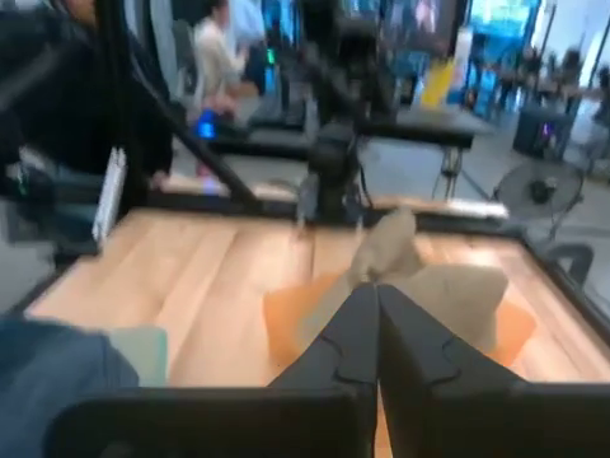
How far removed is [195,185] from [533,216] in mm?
2356

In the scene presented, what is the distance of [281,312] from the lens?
433mm

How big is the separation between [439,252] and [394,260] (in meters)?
0.30

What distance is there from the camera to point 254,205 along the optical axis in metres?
0.77

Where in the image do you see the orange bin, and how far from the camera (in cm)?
(512, 323), 42.6 cm

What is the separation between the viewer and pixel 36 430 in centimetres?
27.6

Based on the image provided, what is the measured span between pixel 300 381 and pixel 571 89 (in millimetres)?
4961

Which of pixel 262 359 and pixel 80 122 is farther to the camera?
pixel 80 122

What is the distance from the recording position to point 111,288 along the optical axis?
0.55 metres

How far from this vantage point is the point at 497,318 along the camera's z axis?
17.12 inches

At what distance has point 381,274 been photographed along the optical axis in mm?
404

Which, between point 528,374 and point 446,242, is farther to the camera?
point 446,242

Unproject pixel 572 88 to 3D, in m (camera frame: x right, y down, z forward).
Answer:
(2.719, -1.429, 3.956)

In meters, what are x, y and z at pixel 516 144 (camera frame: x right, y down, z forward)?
(2.159, -0.863, 4.033)

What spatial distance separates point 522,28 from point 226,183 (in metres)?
4.77

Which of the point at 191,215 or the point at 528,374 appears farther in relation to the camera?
the point at 191,215

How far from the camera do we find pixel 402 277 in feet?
1.29

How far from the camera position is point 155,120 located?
715 mm
